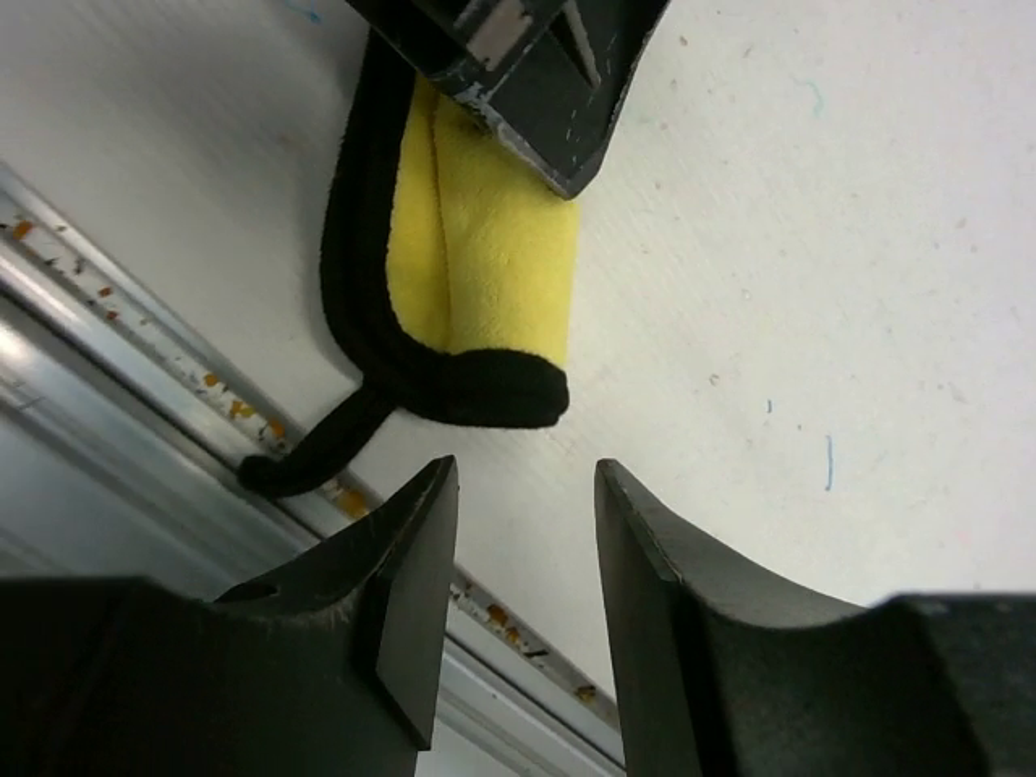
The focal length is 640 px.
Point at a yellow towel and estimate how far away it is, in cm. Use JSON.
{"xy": [447, 251], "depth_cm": 17.7}
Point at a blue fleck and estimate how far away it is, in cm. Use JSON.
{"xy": [829, 436], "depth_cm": 27.3}
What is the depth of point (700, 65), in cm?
22.8
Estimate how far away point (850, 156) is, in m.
0.26
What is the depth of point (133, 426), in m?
0.16
